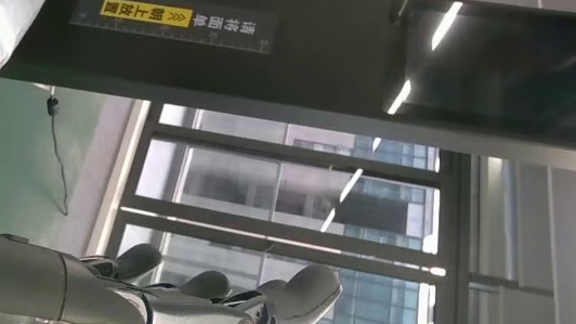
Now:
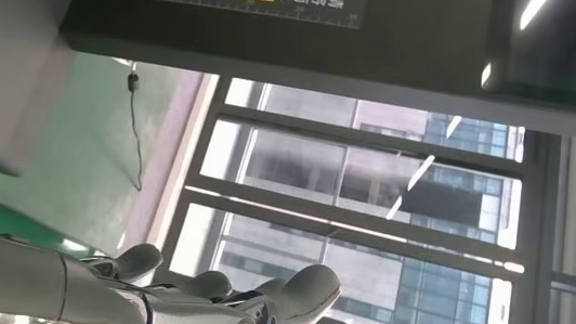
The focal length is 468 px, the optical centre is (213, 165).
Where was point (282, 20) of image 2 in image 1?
[196, 45]
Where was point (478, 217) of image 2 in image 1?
[405, 225]
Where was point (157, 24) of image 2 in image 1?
[72, 49]
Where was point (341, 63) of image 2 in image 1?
[254, 87]
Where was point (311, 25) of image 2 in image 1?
[224, 50]
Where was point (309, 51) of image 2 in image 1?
[223, 76]
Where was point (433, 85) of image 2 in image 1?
[339, 107]
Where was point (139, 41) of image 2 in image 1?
[53, 66]
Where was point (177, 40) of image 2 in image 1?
[92, 65]
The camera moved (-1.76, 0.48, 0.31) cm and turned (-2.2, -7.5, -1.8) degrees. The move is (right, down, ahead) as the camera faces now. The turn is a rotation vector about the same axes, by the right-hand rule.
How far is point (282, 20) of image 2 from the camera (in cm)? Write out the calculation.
In image 1: (196, 45)
Lens distortion: small
Without the rotation = (196, 45) rotated by (2.2, 7.5, 1.8) degrees = (262, 26)
Parallax in x = 262 - 282 = -20 px
Pixels from centre = 262 - 213 = 49 px
Depth = (focal length * move right - pixels from centre * move ahead) / parallax = (468 * (-1.76) - 49 * 0.31) / (-20) = (-823.68 - 15.19) / (-20) = -838.87 / (-20) = 41.9 cm
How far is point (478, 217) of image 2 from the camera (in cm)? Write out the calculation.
In image 1: (405, 225)
Lens distortion: small
Without the rotation = (405, 225) rotated by (2.2, 7.5, 1.8) degrees = (478, 217)
Parallax in x = 478 - 478 = 0 px, too small to triangulate
Estimated depth: about 275.4 cm
